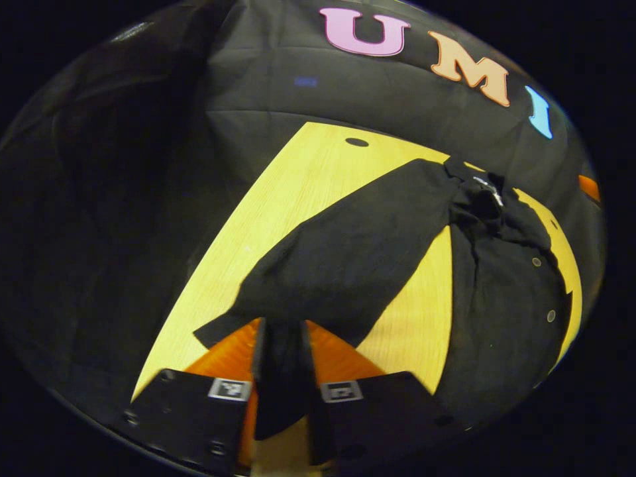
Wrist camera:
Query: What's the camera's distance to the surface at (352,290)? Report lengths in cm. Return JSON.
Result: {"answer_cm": 16.2}
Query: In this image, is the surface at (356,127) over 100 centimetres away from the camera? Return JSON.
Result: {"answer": false}
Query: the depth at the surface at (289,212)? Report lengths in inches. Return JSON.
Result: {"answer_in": 8.7}
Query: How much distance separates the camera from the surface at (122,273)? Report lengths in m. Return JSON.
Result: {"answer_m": 0.320}
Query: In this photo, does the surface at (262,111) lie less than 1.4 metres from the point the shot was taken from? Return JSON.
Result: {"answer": true}
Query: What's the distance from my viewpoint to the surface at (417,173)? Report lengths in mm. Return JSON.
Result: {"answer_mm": 327}
